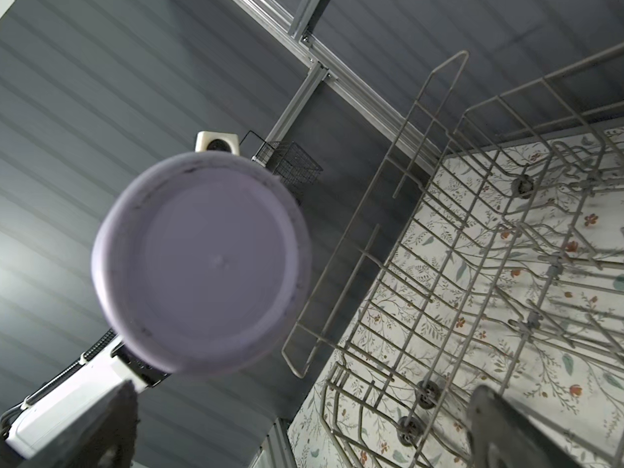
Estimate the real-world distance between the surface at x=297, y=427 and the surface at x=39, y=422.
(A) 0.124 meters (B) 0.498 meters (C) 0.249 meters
(B) 0.498 meters
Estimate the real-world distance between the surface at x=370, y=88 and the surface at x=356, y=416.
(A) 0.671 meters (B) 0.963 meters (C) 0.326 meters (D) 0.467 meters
(A) 0.671 meters
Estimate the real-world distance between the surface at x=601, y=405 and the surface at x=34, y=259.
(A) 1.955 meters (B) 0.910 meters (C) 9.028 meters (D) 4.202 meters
(B) 0.910 meters
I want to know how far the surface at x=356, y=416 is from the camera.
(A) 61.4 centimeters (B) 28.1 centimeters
(A) 61.4 centimeters
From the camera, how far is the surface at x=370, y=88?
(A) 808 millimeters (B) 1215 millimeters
(A) 808 millimeters
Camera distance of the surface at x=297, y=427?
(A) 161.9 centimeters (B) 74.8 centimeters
(B) 74.8 centimeters
